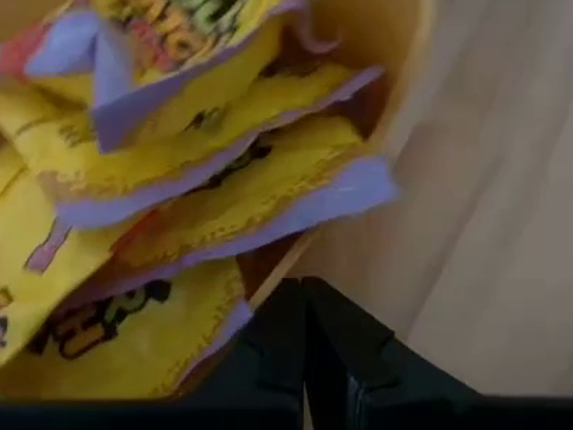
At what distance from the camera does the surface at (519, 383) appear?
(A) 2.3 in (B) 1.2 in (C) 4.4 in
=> (C)
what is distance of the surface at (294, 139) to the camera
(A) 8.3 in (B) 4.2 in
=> (B)
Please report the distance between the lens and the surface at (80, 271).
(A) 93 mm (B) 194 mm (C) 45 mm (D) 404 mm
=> (A)
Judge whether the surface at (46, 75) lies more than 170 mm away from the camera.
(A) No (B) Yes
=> (A)
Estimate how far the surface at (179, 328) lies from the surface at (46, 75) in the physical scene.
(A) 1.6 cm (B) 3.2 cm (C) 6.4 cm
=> (C)
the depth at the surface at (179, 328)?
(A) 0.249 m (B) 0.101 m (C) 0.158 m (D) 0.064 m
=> (B)
